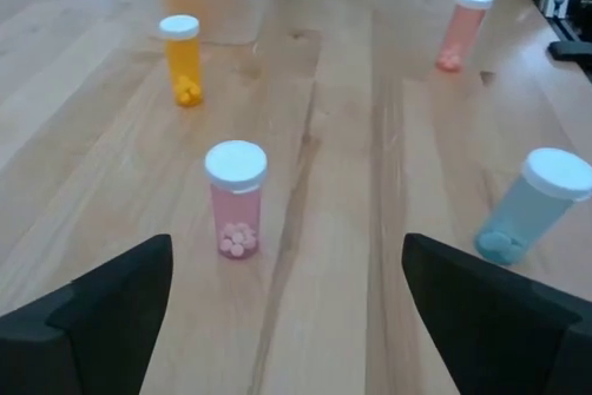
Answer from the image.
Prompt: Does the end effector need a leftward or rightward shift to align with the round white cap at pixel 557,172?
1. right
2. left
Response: 1.

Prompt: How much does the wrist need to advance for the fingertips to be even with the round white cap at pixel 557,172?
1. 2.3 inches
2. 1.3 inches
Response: 1.

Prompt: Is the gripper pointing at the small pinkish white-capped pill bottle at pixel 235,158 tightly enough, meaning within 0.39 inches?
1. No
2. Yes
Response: 1.

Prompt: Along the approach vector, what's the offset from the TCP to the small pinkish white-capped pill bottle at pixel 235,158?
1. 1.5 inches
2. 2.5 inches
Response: 2.

